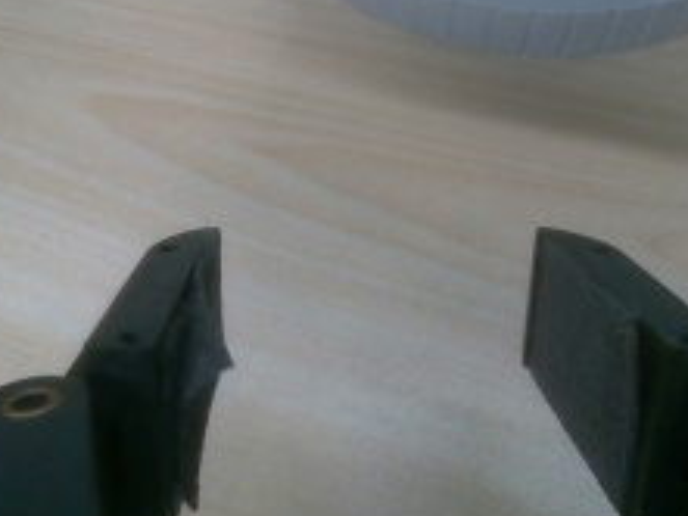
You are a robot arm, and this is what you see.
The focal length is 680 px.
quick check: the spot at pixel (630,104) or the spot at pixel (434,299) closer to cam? spot at pixel (434,299)
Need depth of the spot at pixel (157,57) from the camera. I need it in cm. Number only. 18.6
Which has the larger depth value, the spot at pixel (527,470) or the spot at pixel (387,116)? spot at pixel (387,116)
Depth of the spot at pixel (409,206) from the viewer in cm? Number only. 16.3
